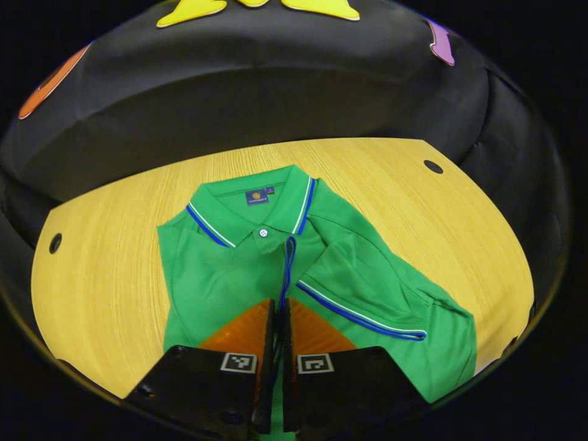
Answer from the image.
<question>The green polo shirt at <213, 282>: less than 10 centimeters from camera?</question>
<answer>No</answer>
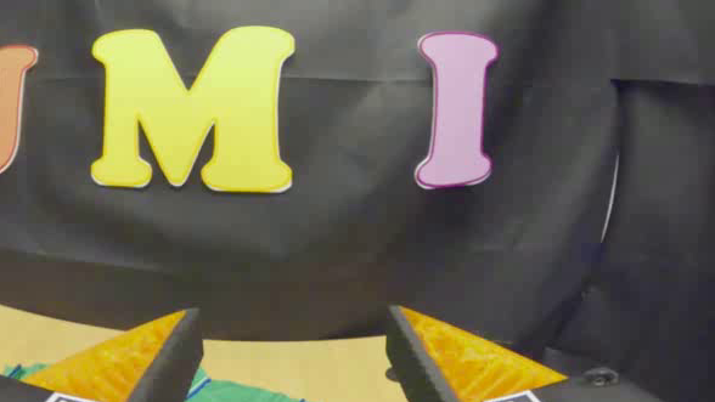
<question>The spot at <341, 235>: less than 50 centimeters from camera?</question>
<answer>No</answer>
